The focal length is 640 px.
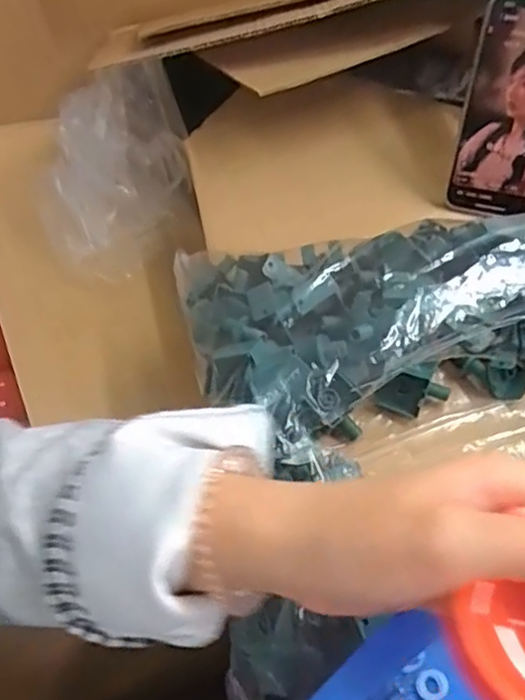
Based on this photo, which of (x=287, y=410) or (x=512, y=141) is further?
(x=512, y=141)

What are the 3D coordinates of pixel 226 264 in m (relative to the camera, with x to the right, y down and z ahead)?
(-0.024, -0.057, 0.438)

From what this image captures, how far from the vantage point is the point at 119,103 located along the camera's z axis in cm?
56.3

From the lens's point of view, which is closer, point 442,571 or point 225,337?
point 442,571

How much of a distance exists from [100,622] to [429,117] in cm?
49.0

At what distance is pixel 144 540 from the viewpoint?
232 millimetres

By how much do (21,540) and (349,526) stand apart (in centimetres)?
14.4

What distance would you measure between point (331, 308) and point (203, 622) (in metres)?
0.196

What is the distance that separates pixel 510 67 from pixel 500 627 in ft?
1.264

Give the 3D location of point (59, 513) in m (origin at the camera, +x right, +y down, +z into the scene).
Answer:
(-0.081, 0.066, 0.259)

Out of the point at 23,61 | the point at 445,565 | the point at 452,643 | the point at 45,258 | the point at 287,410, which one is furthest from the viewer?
the point at 23,61

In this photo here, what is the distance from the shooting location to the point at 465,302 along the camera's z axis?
0.358 metres

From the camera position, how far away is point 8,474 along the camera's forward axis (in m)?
0.272

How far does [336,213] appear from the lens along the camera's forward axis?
580mm

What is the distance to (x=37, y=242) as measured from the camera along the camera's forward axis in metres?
0.530

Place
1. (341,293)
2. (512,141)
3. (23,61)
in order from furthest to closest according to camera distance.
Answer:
(23,61)
(512,141)
(341,293)

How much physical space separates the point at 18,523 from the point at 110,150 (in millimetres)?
417

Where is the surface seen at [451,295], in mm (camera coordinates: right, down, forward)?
(107, -30, 360)

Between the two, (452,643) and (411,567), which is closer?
(411,567)

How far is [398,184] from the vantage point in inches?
22.78

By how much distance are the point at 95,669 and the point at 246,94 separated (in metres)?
0.496

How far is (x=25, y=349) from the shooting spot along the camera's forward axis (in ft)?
1.547

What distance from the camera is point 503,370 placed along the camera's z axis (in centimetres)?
38.9
